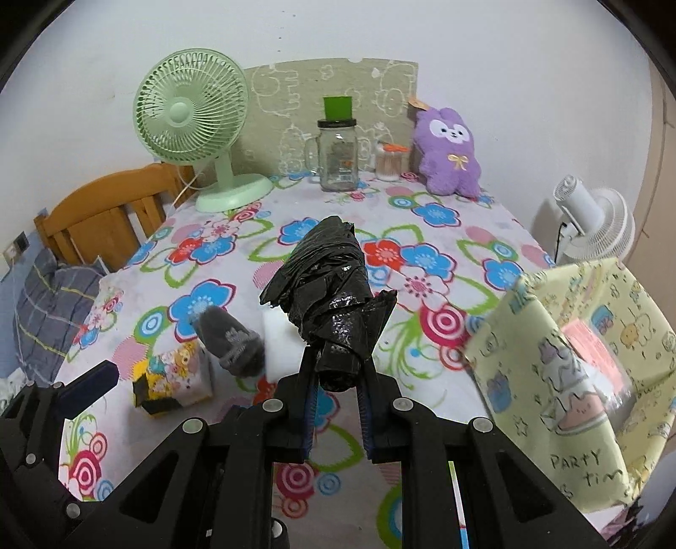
### Figure out whether pixel (429, 210) or pixel (217, 406) is nearer the camera.
A: pixel (217, 406) B: pixel (429, 210)
A

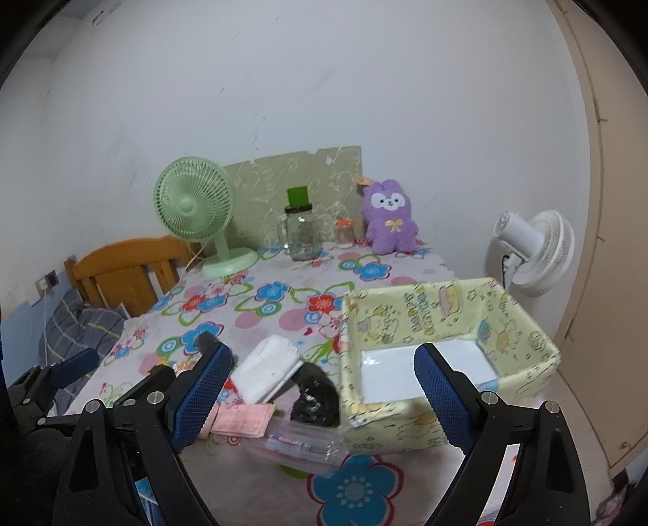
### Figure out whether pixel (205, 391) or pixel (289, 237) is nearer the camera.
A: pixel (289, 237) B: pixel (205, 391)
B

